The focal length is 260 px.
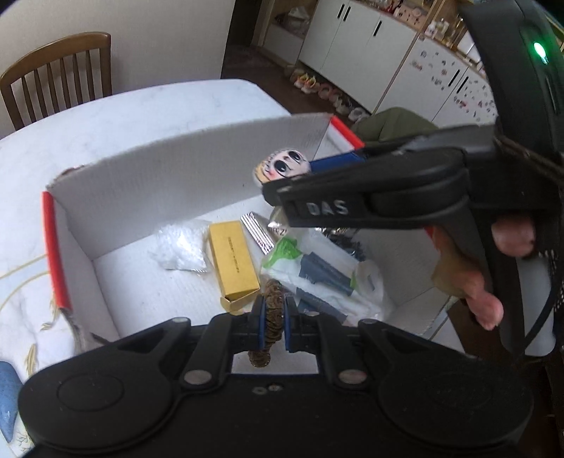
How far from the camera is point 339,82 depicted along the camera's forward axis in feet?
6.156

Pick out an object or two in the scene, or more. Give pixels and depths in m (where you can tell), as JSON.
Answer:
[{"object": "doll", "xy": [284, 166], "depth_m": 0.195}, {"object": "white cardboard box", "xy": [169, 176], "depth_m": 0.205}, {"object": "clear bag", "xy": [182, 248]}, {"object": "brown braided hair tie", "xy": [271, 299]}, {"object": "yellow carton", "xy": [233, 259], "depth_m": 0.224}, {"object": "green-and-white bag", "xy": [317, 271], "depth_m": 0.198}]

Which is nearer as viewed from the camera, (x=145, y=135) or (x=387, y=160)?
(x=387, y=160)

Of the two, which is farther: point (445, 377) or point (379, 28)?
point (379, 28)

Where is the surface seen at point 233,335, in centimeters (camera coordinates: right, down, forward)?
(-1.6, 3.6, 9.4)

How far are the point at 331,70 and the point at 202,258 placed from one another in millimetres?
2263

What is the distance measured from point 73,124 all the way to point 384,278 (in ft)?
1.657

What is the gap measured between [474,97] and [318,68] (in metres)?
1.395

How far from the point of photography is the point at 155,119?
342 millimetres

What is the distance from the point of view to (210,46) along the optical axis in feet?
3.048

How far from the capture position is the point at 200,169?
21.9 centimetres

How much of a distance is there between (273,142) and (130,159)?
137 millimetres

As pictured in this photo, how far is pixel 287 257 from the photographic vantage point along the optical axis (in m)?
0.202

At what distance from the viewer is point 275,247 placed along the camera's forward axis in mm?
206

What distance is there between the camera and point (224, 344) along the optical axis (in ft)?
0.253

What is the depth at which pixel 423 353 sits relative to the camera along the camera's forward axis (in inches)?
2.52

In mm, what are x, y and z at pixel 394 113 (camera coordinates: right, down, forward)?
(311, -333, 584)

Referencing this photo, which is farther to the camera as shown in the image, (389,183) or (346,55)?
(346,55)
